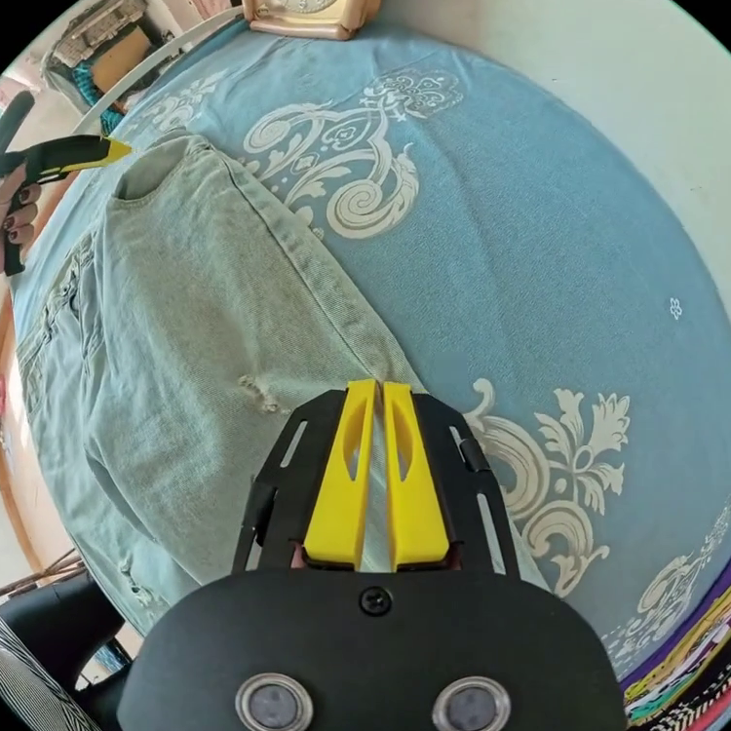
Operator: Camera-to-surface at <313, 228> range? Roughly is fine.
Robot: about 214 mm
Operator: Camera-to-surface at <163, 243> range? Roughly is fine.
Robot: about 225 mm
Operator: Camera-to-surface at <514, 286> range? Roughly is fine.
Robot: about 188 mm
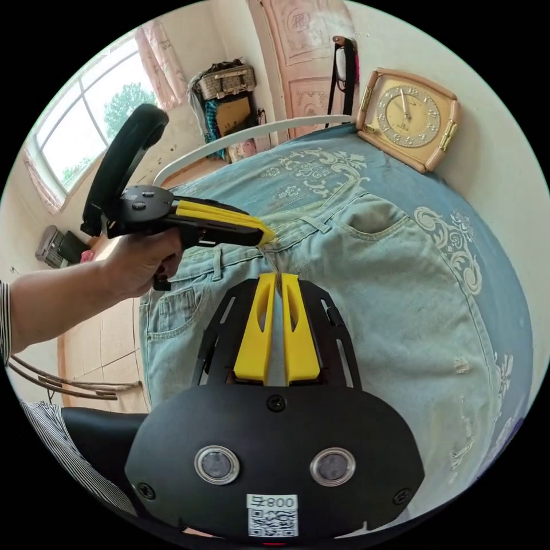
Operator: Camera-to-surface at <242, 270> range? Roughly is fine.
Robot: about 228 mm
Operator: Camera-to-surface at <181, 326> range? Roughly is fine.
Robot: about 201 mm
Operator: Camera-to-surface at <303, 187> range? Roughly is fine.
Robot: about 321 mm
